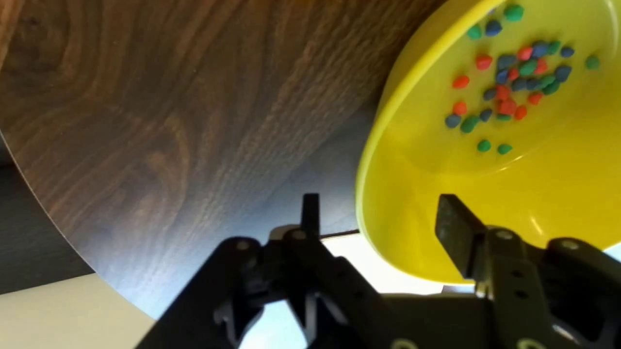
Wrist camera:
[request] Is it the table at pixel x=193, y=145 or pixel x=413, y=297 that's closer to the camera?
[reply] Pixel x=413, y=297
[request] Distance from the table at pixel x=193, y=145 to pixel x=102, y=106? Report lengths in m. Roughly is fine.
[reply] 0.04 m
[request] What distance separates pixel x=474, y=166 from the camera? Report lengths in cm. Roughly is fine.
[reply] 22 cm
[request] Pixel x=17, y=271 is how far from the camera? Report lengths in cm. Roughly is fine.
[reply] 92 cm
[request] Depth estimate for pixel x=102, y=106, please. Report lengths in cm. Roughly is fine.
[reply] 17 cm
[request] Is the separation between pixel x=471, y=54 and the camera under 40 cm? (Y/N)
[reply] Y
